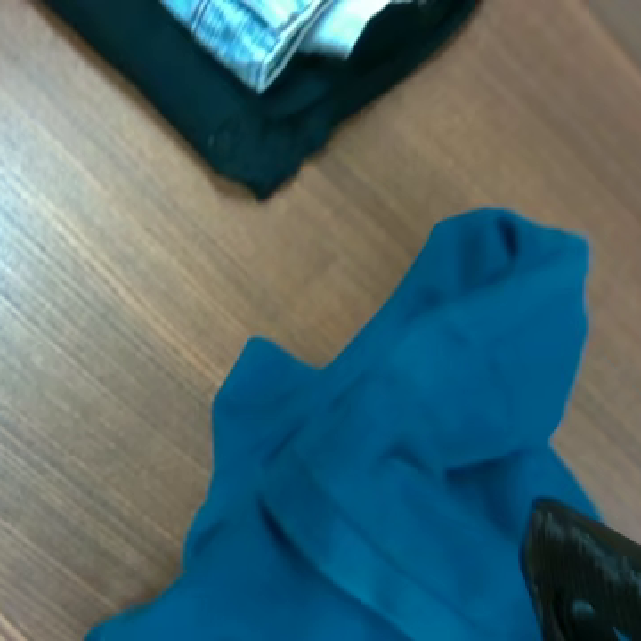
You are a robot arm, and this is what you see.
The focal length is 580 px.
### In the direction the gripper is pointing, how far off is the black garment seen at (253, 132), in centimetres? Round it.
22 cm

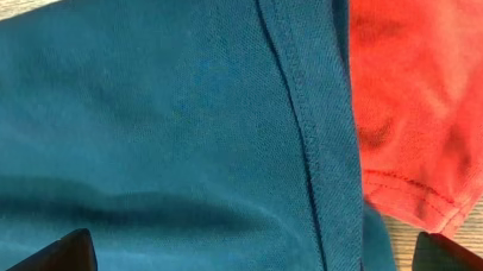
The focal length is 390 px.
### In the direction the gripper is pointing, how far off is the blue fabric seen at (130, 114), in centimetres? Round it.
10 cm

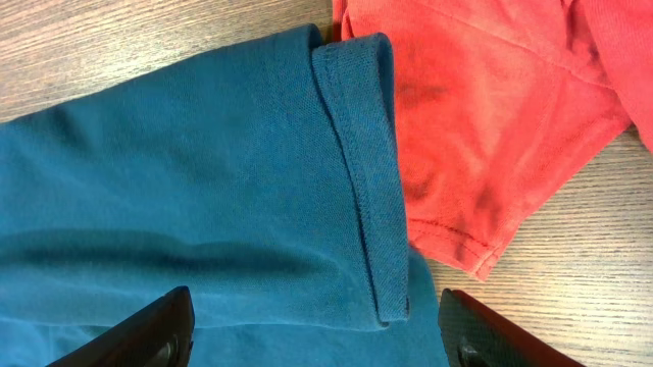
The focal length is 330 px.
### In the direction the gripper is pointing, how far off is the blue cloth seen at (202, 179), in centimetres? Round it.
10 cm

